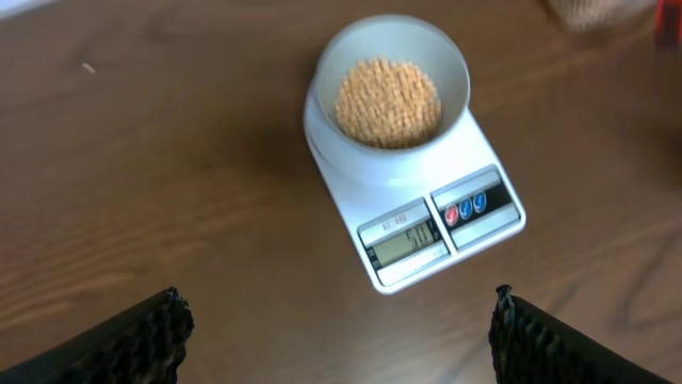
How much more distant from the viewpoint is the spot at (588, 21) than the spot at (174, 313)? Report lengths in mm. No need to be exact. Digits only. 281
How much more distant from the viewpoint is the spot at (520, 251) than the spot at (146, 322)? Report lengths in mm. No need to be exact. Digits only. 237
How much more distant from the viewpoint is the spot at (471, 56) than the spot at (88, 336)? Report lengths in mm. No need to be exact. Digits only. 302
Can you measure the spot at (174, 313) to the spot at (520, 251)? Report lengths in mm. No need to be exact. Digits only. 309
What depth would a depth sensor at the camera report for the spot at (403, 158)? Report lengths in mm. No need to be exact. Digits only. 288
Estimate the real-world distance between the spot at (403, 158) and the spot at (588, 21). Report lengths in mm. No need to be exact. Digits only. 281
